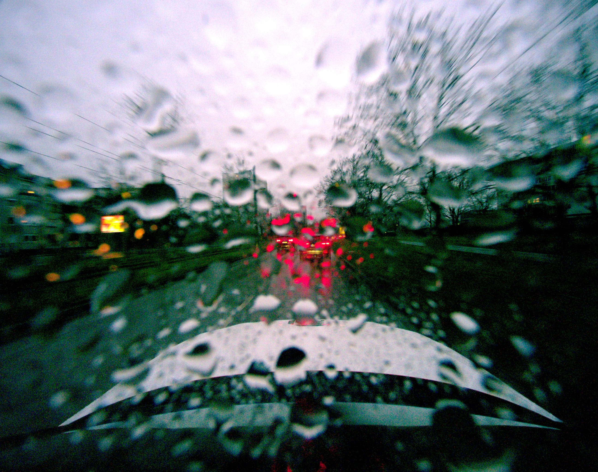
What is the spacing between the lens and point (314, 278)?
12296mm

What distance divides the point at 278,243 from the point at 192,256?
7967 millimetres

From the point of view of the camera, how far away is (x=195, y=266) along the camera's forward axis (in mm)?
10272

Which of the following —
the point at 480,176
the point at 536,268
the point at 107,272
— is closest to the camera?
the point at 536,268

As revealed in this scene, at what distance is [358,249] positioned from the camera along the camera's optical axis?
62.3 ft

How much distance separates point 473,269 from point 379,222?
12.9 m

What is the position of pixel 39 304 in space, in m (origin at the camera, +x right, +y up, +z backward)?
(-5.47, -1.42, -4.63)

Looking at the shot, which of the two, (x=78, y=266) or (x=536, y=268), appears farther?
(x=78, y=266)

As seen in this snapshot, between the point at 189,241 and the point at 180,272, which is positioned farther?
the point at 189,241

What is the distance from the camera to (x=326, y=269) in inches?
483

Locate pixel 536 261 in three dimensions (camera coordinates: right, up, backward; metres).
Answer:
(9.02, -1.00, -8.64)

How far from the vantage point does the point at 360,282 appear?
277 inches

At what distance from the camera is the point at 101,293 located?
5.46 meters

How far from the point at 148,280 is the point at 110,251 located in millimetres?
32300

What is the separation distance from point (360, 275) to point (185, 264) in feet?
29.5

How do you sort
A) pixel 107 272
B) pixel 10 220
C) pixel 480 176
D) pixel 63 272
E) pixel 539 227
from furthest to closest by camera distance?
pixel 10 220 → pixel 539 227 → pixel 480 176 → pixel 63 272 → pixel 107 272

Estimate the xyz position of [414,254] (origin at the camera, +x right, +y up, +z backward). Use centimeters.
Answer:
(629, -111, -1263)

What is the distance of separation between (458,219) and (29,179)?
87638 mm

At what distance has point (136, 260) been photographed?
16059 millimetres

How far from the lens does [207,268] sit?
404 inches

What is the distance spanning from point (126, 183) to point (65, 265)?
8.22m

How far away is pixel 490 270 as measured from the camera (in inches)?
275

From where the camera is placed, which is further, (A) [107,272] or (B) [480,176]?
(B) [480,176]
